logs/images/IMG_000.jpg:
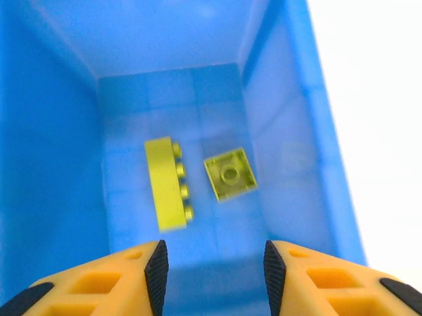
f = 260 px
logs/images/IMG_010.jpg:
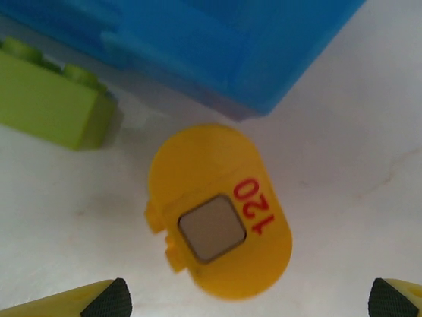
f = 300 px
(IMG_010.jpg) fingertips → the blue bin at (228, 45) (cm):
7.1
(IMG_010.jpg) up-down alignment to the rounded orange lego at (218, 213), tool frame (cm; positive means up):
2.0
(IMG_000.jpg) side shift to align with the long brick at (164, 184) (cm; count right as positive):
-3.4
